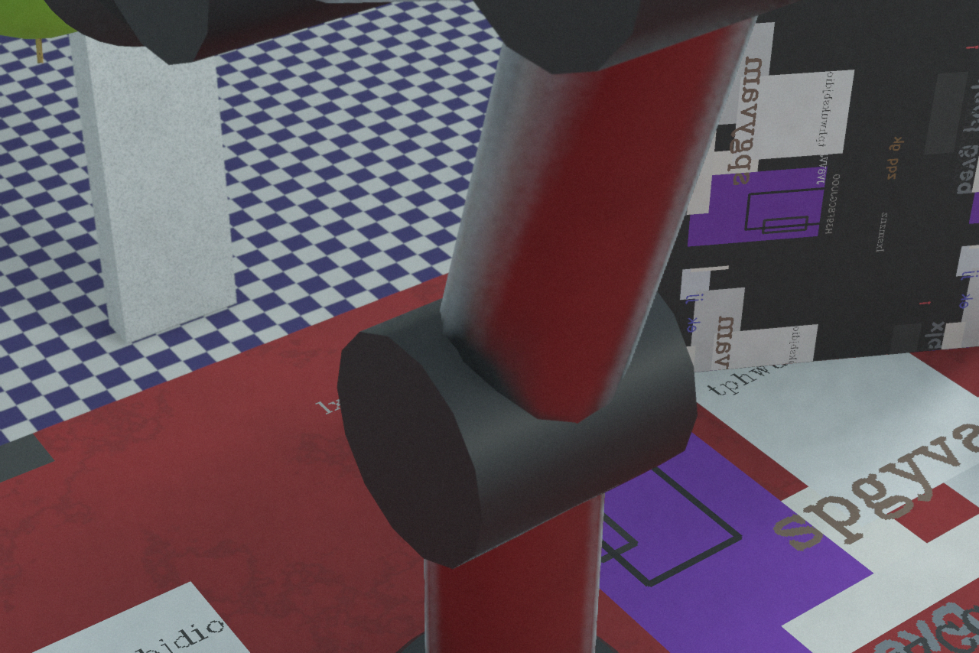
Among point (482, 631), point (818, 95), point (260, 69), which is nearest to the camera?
point (482, 631)

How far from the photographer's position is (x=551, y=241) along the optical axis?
436 mm

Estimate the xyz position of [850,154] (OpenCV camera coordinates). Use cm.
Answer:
(15.5, -7.4, 75.6)

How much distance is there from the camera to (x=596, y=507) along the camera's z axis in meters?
0.531

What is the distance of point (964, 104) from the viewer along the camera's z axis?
0.751 m

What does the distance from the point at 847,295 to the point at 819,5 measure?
0.148m

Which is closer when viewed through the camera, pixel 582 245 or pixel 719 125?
pixel 582 245

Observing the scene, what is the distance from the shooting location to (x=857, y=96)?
0.740 metres

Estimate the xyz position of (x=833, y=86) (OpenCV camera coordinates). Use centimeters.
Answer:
(14.3, -10.0, 73.5)

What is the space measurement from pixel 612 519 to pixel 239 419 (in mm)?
174

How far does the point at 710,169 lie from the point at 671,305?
7.0cm

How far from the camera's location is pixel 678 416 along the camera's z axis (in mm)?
516

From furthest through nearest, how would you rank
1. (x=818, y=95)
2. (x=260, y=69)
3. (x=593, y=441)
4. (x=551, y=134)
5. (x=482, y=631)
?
1. (x=260, y=69)
2. (x=818, y=95)
3. (x=482, y=631)
4. (x=593, y=441)
5. (x=551, y=134)

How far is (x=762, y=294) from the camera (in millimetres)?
792

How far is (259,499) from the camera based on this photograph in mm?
737

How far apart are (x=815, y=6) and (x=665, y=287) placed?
5.59 inches

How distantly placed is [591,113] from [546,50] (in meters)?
0.029

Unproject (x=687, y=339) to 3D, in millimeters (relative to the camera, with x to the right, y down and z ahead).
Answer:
(90, 6, 800)

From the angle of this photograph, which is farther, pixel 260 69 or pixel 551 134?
pixel 260 69

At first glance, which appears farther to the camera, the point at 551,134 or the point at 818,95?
the point at 818,95

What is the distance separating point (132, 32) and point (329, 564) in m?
0.242

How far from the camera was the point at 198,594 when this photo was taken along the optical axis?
69.1cm

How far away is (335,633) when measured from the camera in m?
0.674
